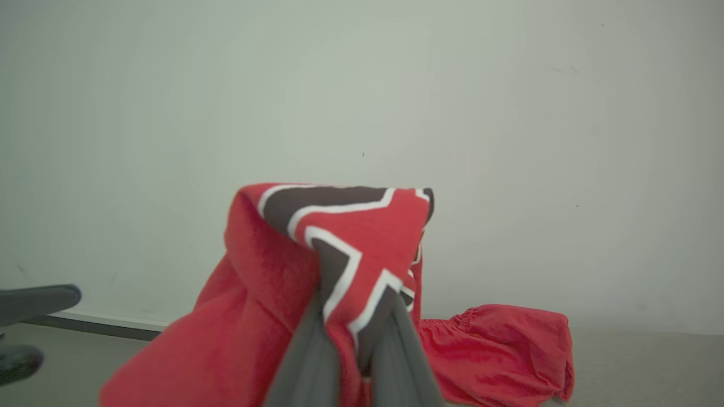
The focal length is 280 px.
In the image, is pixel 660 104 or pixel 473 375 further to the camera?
pixel 660 104

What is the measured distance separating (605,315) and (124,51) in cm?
135.5

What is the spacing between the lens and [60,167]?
63.9 cm

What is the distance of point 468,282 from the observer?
71.8 cm

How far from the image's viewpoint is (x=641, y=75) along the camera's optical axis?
0.551 metres

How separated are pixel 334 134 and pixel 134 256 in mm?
612

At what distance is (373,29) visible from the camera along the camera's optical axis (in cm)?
54.6

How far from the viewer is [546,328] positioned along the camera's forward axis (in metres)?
0.317

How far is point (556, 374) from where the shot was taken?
29.8 cm

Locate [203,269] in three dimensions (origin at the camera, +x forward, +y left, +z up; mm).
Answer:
(715, 407, -116)

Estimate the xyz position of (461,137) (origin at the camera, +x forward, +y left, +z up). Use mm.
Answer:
(606, -226, 196)

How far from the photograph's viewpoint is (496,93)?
1.891ft

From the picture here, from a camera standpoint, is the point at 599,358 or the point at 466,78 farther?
the point at 466,78

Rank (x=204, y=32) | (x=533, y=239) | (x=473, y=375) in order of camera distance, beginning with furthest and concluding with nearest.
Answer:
(x=533, y=239) → (x=204, y=32) → (x=473, y=375)

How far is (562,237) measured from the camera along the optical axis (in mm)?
671

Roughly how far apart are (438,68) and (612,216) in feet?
1.829

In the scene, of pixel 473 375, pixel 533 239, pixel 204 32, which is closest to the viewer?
pixel 473 375

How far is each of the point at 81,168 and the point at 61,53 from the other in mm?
254

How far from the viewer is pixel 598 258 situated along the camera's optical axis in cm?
68.5

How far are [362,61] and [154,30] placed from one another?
43.8 cm

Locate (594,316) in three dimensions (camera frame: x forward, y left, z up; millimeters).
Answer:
(741, -656, -257)

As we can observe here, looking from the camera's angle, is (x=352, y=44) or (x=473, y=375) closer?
(x=473, y=375)

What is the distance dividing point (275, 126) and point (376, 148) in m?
0.230
